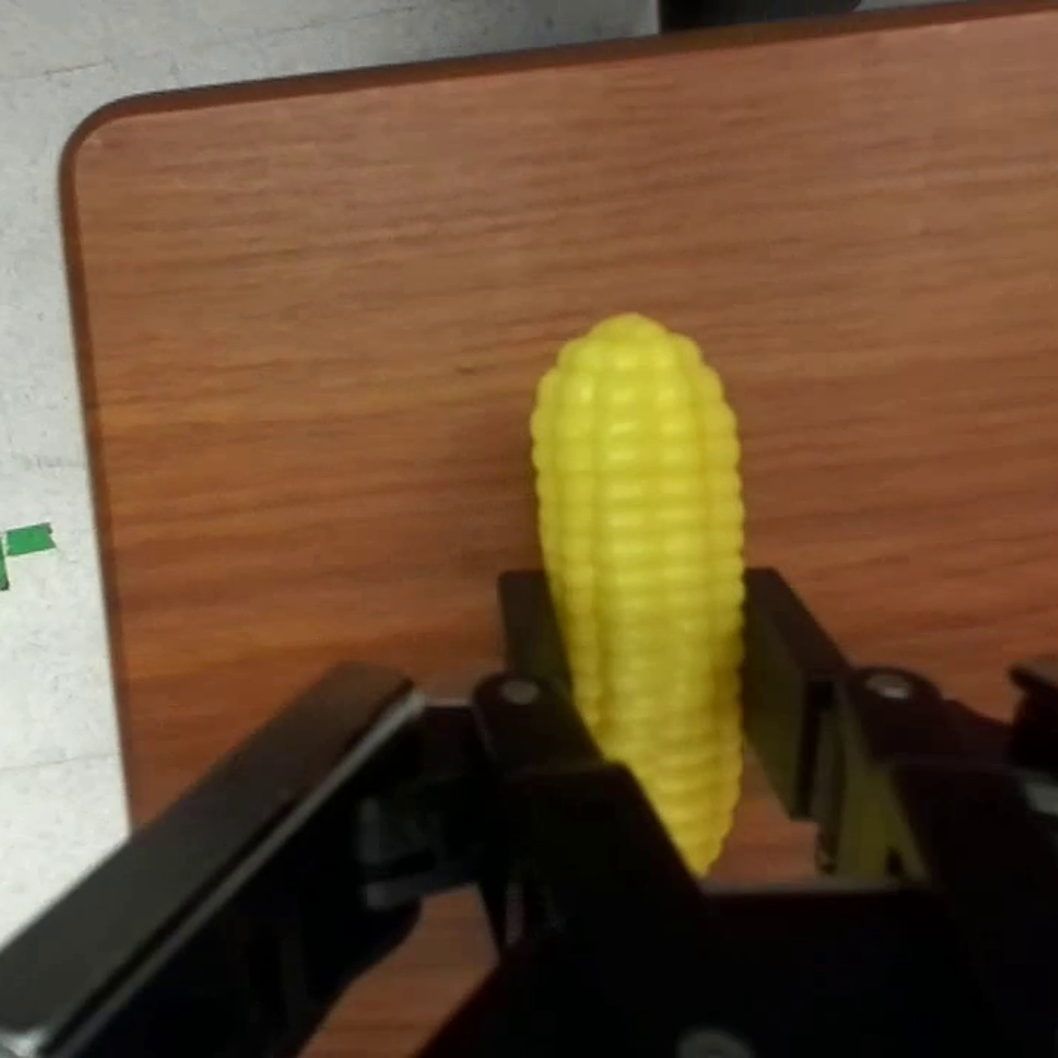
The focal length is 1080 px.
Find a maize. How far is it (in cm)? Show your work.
Pixel: (634, 423)
Endpoints: (554, 601), (741, 588)
Span in pixels = sqrt((741 - 554)^2 + (601 - 588)^2) = 187 px
Physical span ≈ 2.7 cm
Depth = focal length * physical span / span in pixels = 1080 * 2.7 / 187 = 15.6 cm
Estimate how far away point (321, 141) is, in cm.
20.0
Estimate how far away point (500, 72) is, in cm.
19.8
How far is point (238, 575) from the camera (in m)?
0.208
